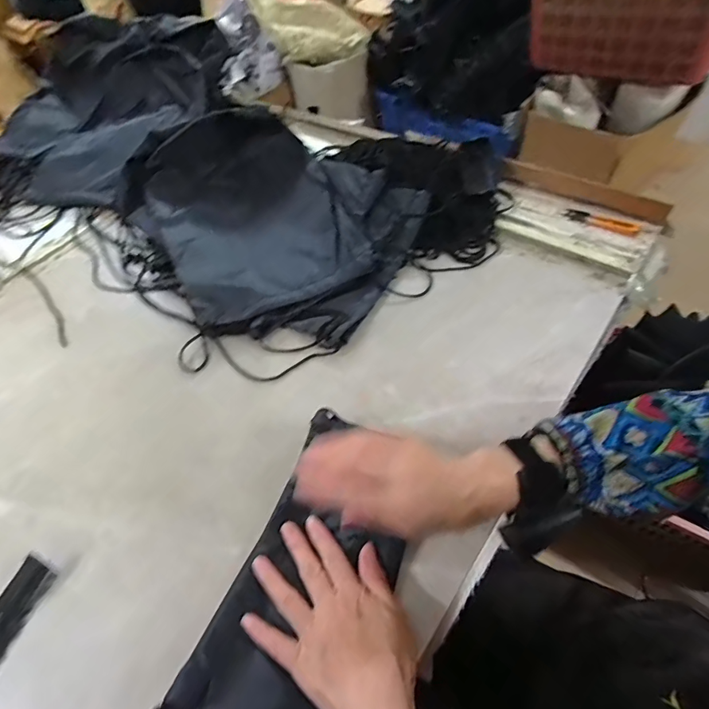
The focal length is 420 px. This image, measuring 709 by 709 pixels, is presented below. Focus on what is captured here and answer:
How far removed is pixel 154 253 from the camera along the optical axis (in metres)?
0.661

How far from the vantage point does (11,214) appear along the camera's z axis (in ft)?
2.533

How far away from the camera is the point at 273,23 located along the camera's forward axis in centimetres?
145.8

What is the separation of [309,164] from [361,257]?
200 mm

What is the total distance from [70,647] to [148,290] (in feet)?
1.438

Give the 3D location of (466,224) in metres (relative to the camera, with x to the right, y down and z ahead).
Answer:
(0.165, -0.191, 0.617)

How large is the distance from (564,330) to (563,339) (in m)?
0.014

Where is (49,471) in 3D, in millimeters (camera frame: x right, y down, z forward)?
(-339, 130, 468)

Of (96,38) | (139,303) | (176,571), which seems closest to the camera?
(176,571)

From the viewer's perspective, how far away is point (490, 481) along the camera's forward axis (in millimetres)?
345

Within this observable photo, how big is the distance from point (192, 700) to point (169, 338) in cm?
39.5

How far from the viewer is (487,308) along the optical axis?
21.40 inches

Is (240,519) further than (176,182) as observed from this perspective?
No

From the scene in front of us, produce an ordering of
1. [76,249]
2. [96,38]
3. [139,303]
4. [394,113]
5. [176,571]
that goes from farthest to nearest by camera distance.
[394,113], [96,38], [76,249], [139,303], [176,571]

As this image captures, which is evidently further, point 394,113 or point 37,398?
point 394,113

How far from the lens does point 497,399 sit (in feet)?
1.552

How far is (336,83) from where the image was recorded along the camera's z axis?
153.3 centimetres

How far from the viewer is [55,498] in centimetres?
45.1

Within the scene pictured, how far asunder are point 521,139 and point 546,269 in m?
0.998

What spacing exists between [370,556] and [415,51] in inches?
65.90

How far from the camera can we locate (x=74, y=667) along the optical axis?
36.2 cm

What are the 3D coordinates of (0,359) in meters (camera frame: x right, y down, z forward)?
(-0.475, 0.007, 0.564)
